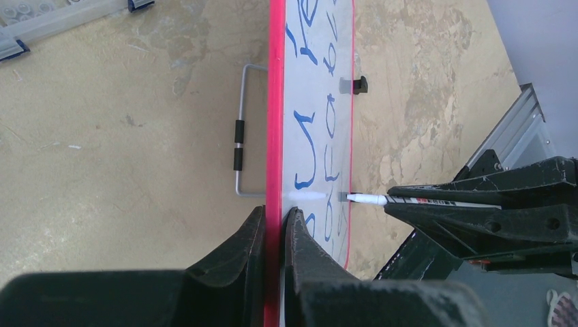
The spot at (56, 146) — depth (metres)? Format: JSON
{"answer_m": 0.265}

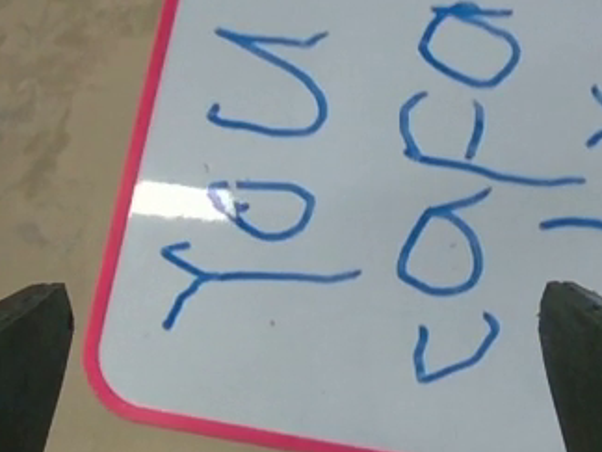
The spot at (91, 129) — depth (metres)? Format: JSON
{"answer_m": 0.587}

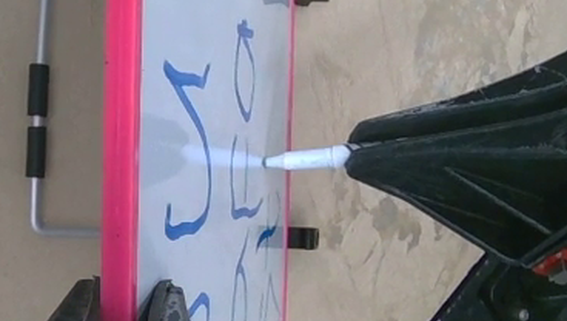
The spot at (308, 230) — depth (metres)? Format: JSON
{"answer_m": 0.408}

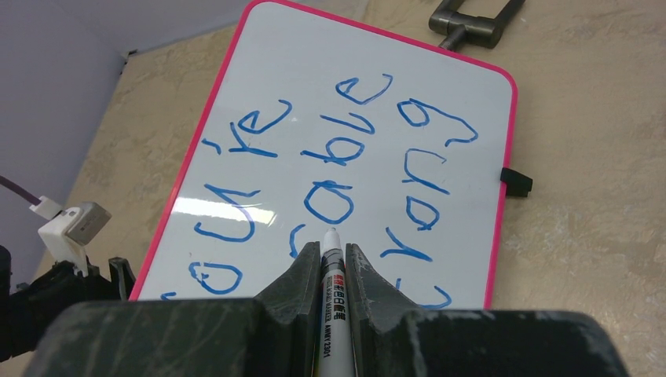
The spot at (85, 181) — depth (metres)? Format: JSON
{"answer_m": 0.677}

